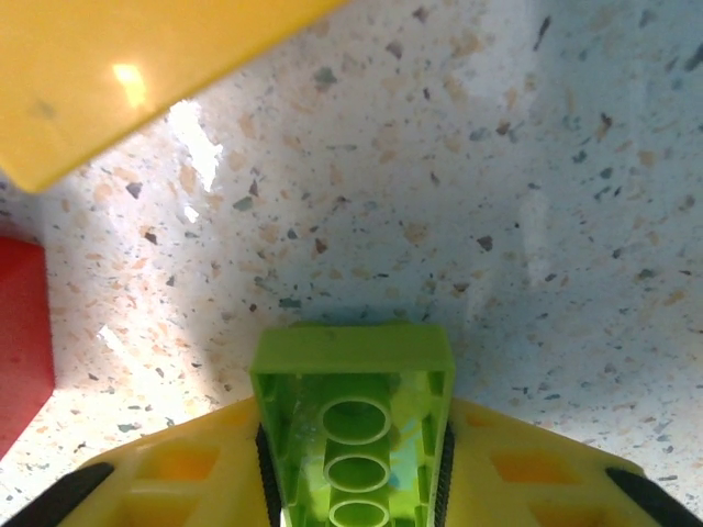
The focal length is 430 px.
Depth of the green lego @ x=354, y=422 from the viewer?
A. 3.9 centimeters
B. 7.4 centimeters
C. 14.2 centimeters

B

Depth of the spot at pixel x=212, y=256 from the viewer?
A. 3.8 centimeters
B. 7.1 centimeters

B

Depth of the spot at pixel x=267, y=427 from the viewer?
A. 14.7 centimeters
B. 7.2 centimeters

B

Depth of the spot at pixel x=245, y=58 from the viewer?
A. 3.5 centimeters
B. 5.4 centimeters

B

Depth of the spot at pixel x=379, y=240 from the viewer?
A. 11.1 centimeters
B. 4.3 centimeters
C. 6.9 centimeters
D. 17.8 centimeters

C

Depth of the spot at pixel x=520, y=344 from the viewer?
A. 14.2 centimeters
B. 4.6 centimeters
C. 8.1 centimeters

C

